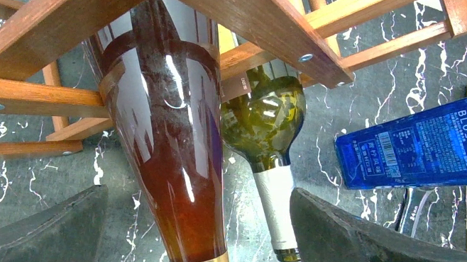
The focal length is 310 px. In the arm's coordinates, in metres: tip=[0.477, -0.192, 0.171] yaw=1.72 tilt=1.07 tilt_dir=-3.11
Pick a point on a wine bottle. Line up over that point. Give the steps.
Wine bottle: pixel (152, 52)
Going straight down, the gripper lands at: (197, 194)
Error right in the picture ≈ -0.025 m
Error up in the picture ≈ 0.062 m
Picture right, in the arm's axes = (cos(yaw), sin(yaw)) = (cos(1.72), sin(1.72)) = (-0.149, 0.989)
Picture up, in the arm's axes = (-sin(yaw), cos(yaw)) = (-0.989, -0.149)
Move = error right * picture right + error up * picture up = -0.025 * (-0.149, 0.989) + 0.062 * (-0.989, -0.149) = (-0.058, -0.034) m
New position = tip + move = (0.477, -0.192) + (-0.058, -0.034) = (0.419, -0.226) m
Length of the move = sqrt((-0.058)^2 + (-0.034)^2) = 0.067 m
Lined up already (within 0.02 m)? 0.067 >= 0.02, so no
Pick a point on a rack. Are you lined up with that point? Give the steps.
Rack: pixel (18, 49)
Going straight down, the gripper lands at: (197, 194)
Error right in the picture ≈ -0.073 m
Error up in the picture ≈ 0.048 m
Picture right, in the arm's axes = (cos(yaw), sin(yaw)) = (cos(1.72), sin(1.72)) = (-0.149, 0.989)
Picture up, in the arm's axes = (-sin(yaw), cos(yaw)) = (-0.989, -0.149)
Move = error right * picture right + error up * picture up = -0.073 * (-0.149, 0.989) + 0.048 * (-0.989, -0.149) = (-0.037, -0.079) m
New position = tip + move = (0.477, -0.192) + (-0.037, -0.079) = (0.440, -0.271) m
Length of the move = sqrt((-0.037)^2 + (-0.079)^2) = 0.087 m
Lined up (within 0.02 m)? 0.087 >= 0.02, so no
